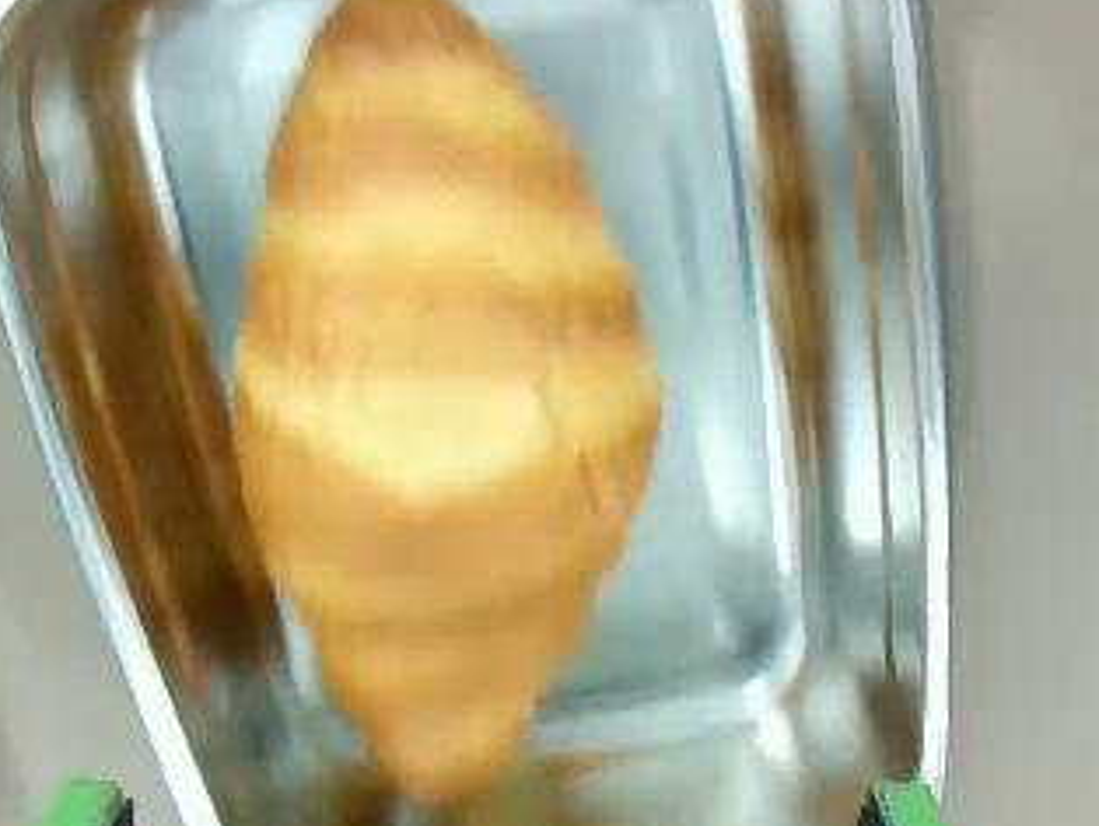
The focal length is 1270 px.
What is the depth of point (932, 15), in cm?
20.8
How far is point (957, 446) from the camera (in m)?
0.24
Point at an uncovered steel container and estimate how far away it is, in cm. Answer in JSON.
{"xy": [859, 117], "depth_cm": 17.8}
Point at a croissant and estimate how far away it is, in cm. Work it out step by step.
Position in the image: (439, 428)
Edge pixels: (236, 362), (658, 432)
Size in pixels = sqrt((658 - 236)^2 + (432 - 362)^2) = 428 px
Real size ≈ 6.6 cm
Distance = focal length * real size / size in pixels = 1270 * 6.6 / 428 = 19.6 cm
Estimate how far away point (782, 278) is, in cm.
21.6
